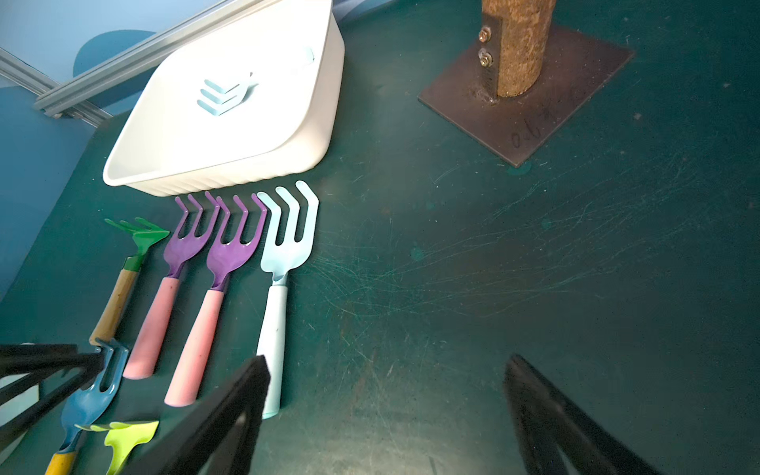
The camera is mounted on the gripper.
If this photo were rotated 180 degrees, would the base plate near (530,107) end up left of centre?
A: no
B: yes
B
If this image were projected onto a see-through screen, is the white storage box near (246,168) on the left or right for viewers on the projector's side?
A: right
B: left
B
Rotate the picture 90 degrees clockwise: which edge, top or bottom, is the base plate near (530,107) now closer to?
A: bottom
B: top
A
